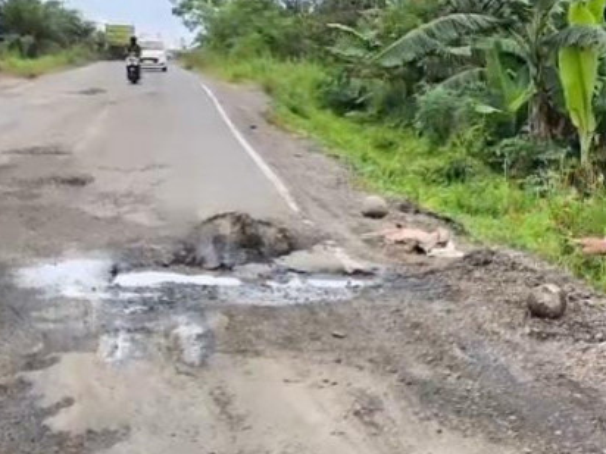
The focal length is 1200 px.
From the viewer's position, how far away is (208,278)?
27.8 feet

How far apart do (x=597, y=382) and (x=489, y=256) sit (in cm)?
336

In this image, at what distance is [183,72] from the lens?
6255 centimetres

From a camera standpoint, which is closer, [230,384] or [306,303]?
[230,384]

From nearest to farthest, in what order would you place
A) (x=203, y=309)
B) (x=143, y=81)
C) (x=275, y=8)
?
1. (x=203, y=309)
2. (x=143, y=81)
3. (x=275, y=8)

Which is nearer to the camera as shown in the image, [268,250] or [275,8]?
[268,250]

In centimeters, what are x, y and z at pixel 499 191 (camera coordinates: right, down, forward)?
(228, -41, 1396)

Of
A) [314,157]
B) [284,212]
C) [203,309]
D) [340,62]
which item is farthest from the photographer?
[340,62]

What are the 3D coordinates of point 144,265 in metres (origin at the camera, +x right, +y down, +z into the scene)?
(-1.17, 0.28, 8.84)

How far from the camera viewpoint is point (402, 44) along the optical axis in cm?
1468

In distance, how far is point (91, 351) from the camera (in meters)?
6.40

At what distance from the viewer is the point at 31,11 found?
7751 cm

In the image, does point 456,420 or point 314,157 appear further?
point 314,157

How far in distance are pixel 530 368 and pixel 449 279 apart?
2330mm

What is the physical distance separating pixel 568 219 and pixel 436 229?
60.8 inches

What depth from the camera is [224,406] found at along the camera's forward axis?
5.55m

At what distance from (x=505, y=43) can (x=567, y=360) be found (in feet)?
29.8

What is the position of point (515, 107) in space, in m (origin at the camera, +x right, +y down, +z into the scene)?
(2.77, -1.55, 15.72)

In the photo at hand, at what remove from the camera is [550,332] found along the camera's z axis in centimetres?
735

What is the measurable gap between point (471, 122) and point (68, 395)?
13.1 m

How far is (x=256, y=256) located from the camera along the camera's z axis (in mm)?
9408

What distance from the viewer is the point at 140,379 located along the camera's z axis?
592 cm

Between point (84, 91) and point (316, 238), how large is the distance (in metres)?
25.4
